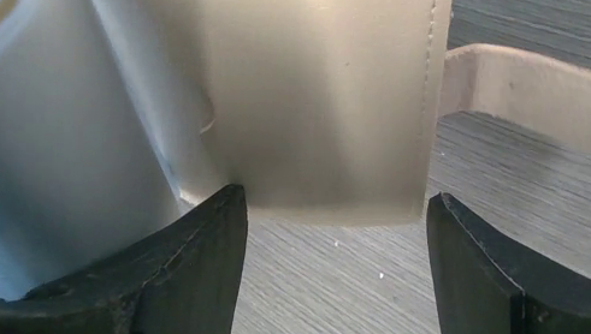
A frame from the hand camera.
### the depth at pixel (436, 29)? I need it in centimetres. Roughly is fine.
10

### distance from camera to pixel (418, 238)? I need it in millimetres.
286

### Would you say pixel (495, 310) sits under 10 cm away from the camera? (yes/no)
yes

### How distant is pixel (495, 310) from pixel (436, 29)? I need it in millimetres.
55

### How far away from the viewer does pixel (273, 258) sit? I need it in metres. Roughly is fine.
0.34

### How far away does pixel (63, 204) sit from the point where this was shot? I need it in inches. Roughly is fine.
4

